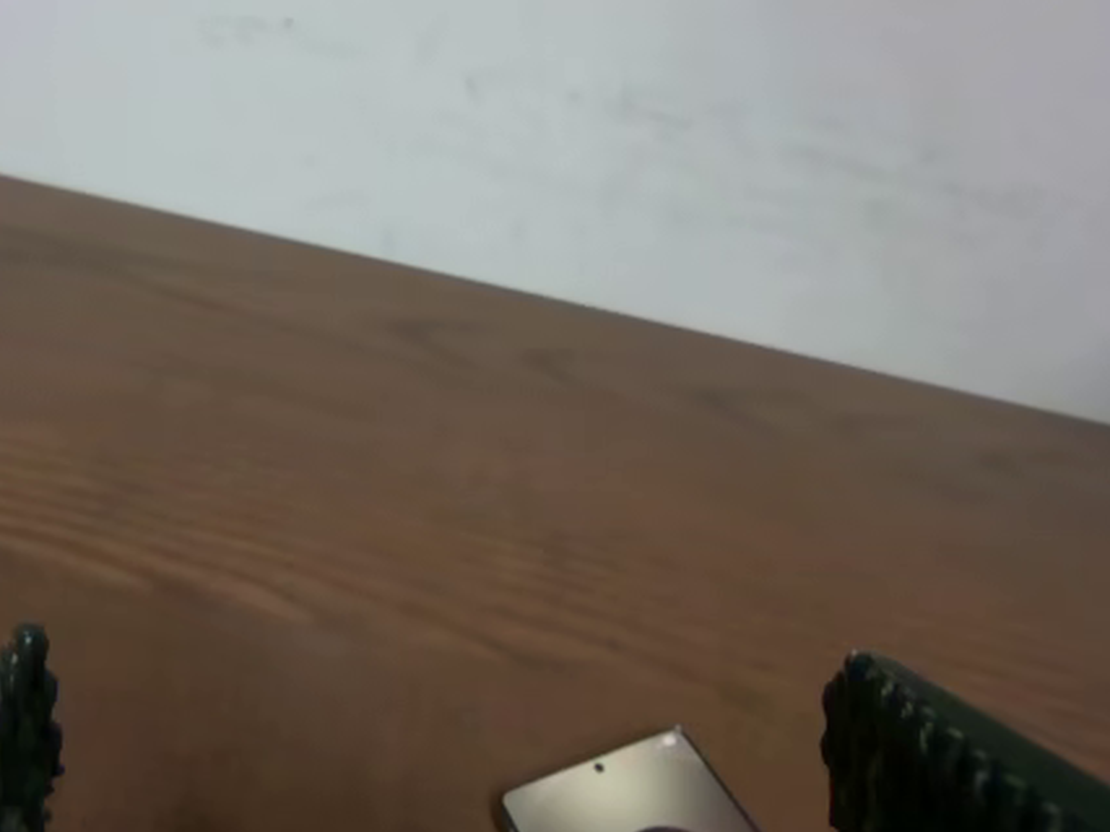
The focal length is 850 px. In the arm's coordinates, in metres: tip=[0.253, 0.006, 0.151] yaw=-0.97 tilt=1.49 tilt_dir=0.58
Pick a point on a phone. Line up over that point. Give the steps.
Phone: at (635, 807)
Where the gripper would land: below the picture
Offset right in the picture ≈ 0.092 m
Offset up in the picture ≈ 0.098 m
Picture right, in the arm's axes = (cos(yaw), sin(yaw)) = (cos(-0.97), sin(-0.97)) = (0.565, -0.825)
Picture up, in the arm's axes = (-sin(yaw), cos(yaw)) = (0.825, 0.565)
Move = offset right * picture right + offset up * picture up = 0.092 * (0.565, -0.825) + 0.098 * (0.825, 0.565) = (0.133, -0.021) m
New position = tip + move = (0.253, 0.006) + (0.133, -0.021) = (0.386, -0.015) m
Distance to move = sqrt(0.133^2 + (-0.021)^2) = 0.135 m
Lined up to begin with (within 0.02 m)? 0.135 >= 0.02, so no
